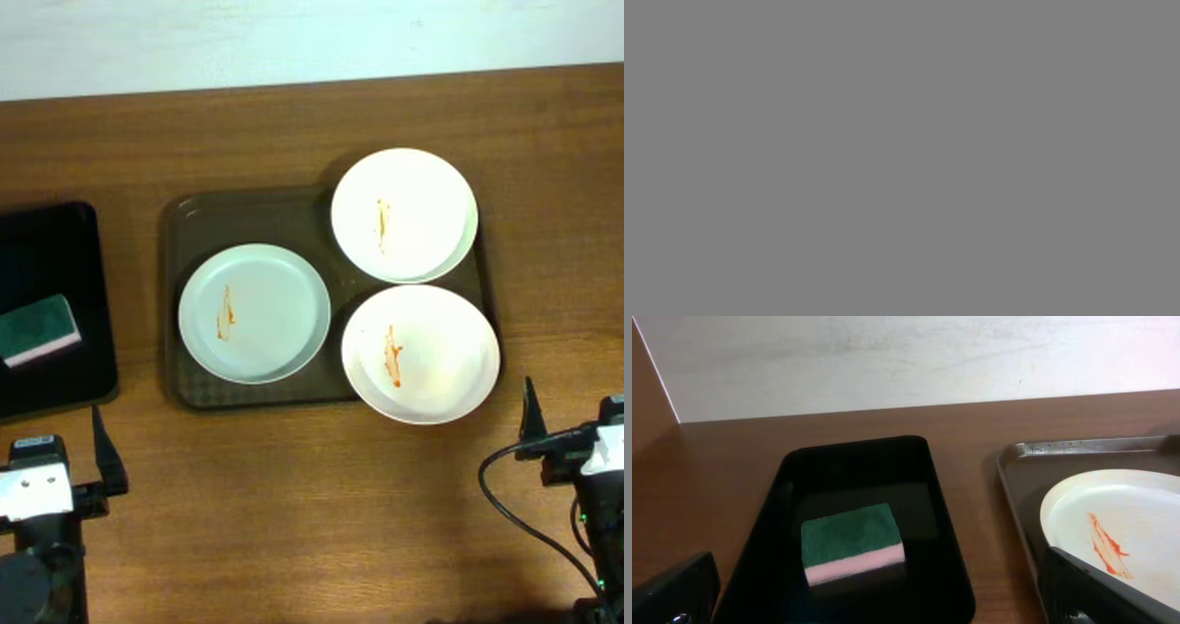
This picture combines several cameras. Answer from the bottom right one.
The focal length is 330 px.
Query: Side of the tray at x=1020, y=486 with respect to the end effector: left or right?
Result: Right, that's it.
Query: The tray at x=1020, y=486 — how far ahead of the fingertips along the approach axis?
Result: That'd be 9.9 inches.
